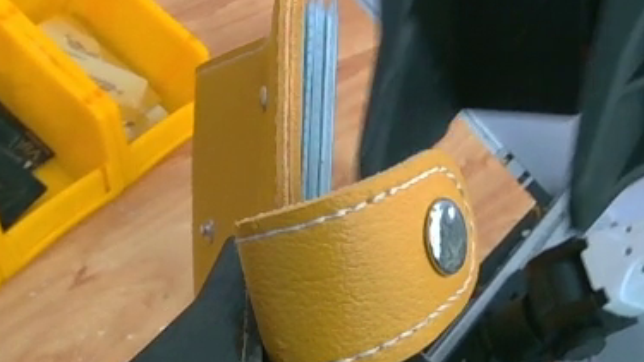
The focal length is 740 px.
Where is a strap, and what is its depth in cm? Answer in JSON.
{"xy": [358, 299], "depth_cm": 8.2}
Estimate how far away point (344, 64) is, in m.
0.83
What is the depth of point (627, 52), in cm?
16.7
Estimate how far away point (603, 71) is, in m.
0.17
